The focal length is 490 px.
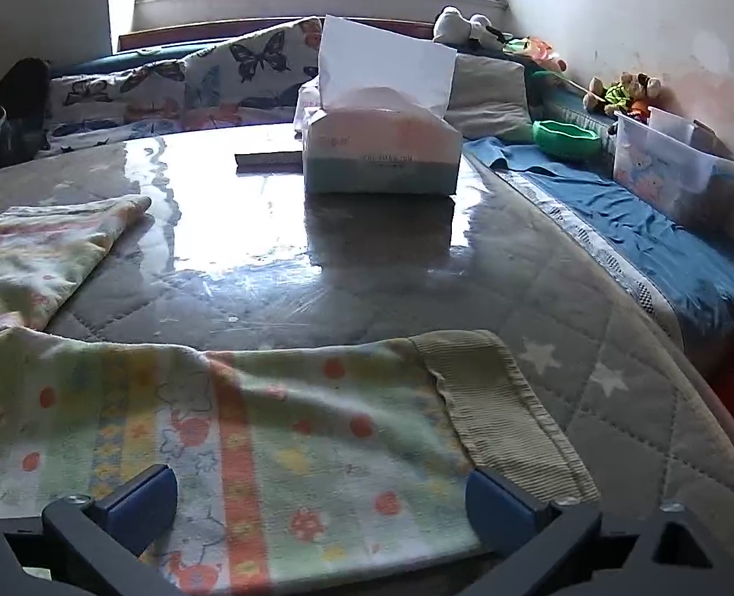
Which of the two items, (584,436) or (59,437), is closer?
(59,437)

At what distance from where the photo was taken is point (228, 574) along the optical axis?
0.123 metres

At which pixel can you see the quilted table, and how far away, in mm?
(296, 269), 280 mm

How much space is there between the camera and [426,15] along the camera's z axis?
2.493 meters

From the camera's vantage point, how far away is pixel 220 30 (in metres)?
2.010

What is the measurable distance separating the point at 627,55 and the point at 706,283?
127.3 cm

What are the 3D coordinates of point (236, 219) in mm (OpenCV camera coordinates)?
(-93, -58, 339)

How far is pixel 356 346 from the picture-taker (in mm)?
219

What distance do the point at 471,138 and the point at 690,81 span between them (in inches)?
36.75

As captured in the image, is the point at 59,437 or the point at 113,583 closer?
the point at 113,583

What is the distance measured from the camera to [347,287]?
0.875 ft

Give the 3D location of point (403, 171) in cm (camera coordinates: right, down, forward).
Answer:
(3.0, -9.9, 36.9)

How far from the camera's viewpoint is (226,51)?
168.8 centimetres

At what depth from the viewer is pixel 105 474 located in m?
0.150

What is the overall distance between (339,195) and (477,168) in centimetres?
16.4

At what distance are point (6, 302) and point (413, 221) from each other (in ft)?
0.913

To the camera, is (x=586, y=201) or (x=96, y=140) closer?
(x=586, y=201)

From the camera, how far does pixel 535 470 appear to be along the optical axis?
0.547 feet
